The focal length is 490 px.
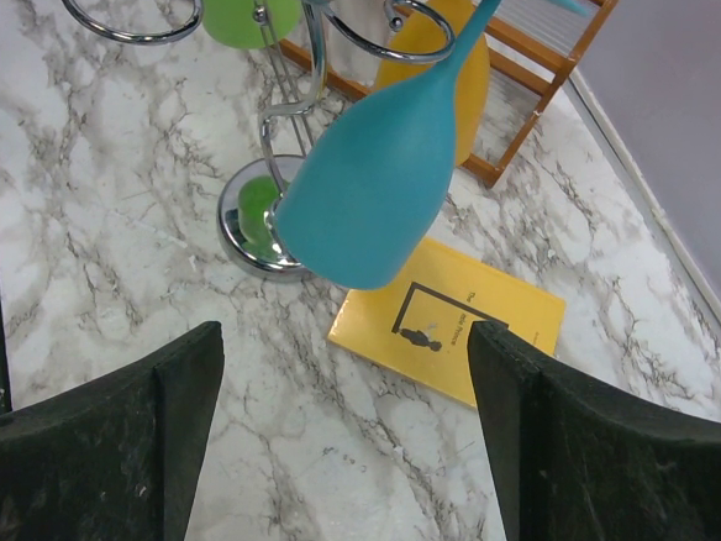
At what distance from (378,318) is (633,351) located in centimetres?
28.6

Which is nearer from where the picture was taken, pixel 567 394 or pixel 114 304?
pixel 567 394

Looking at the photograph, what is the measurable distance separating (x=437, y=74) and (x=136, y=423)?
0.640 feet

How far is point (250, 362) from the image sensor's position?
46.5 centimetres

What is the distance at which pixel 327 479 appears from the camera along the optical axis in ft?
1.421

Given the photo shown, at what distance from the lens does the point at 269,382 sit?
1.510 feet

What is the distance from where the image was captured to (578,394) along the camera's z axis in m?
0.086

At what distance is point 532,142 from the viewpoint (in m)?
0.618

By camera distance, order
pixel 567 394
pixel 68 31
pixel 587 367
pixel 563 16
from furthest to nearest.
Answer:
1. pixel 68 31
2. pixel 563 16
3. pixel 587 367
4. pixel 567 394

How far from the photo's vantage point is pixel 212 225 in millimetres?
516

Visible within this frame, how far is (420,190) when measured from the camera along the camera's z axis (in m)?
0.240

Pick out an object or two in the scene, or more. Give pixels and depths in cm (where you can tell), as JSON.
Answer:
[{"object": "green glass", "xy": [237, 4]}, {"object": "yellow glass", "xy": [466, 108]}, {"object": "counter", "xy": [95, 219], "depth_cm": 50.2}]

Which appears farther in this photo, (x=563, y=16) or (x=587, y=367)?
(x=563, y=16)

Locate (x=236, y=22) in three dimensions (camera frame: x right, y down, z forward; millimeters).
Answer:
(-95, -190, 372)

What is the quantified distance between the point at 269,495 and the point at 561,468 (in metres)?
0.393

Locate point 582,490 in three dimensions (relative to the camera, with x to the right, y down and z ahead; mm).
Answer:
(35, 34, 75)

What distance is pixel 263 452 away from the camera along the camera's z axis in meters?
0.435

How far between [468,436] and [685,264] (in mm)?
354
